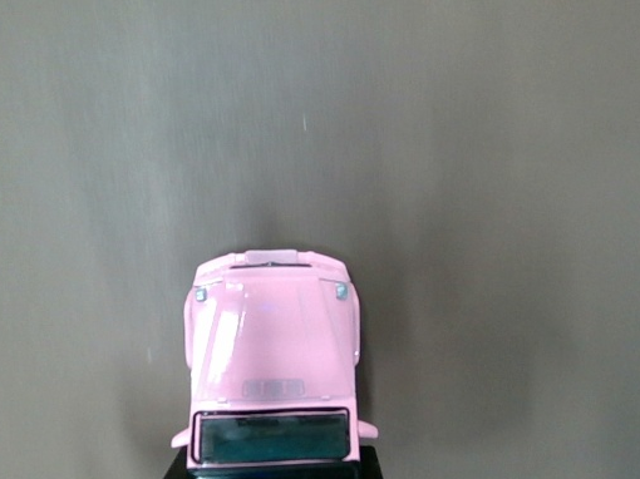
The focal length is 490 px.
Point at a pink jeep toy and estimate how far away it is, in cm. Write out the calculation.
Location: (271, 315)
Endpoints: (265, 251), (276, 463)
Span in the image = sqrt((276 - 265)**2 + (463 - 251)**2) = 212 px
Real span ~ 6.1 cm
Depth = focal length * real span / span in the image = 490 * 6.1 / 212 = 14.1 cm
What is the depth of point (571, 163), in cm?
15.1
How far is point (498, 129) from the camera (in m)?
0.15
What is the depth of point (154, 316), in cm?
15.4
